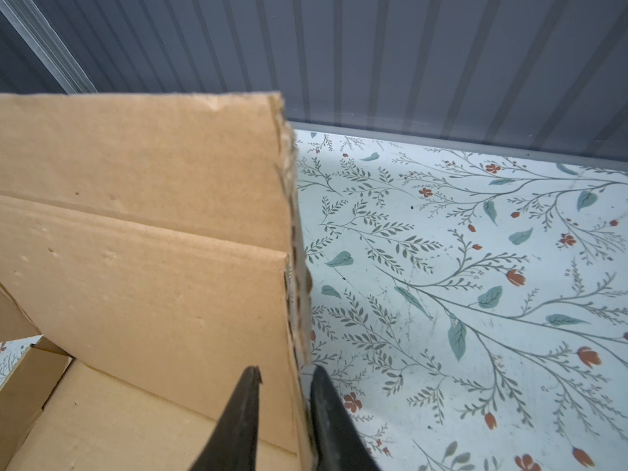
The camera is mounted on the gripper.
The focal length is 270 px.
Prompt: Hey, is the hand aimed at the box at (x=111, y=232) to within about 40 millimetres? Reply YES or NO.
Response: NO

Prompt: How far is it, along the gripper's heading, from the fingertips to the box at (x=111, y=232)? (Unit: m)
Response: approx. 0.04 metres

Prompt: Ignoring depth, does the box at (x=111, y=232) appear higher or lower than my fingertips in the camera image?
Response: higher

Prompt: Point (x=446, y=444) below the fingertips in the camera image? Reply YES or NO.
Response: YES

